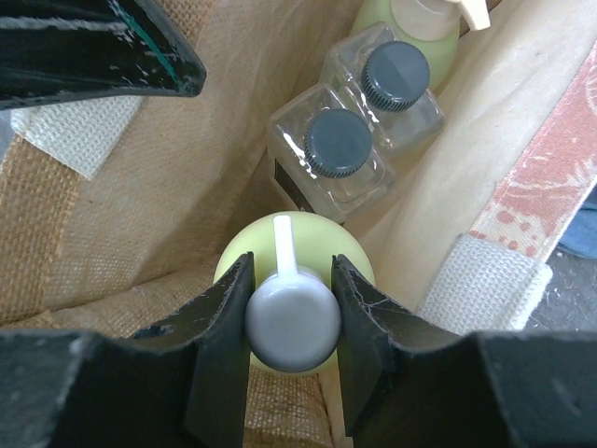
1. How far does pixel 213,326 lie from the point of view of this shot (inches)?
It's 3.1 inches away.
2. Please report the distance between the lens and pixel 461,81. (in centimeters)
23.1 centimeters, roughly.
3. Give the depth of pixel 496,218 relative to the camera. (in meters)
About 0.149 meters.
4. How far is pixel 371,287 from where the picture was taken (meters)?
Pixel 371,287 sits about 0.107 meters away.
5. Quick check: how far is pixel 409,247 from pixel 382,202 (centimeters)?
Looks like 4.3 centimeters.
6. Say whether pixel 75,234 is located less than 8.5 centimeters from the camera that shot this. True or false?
false
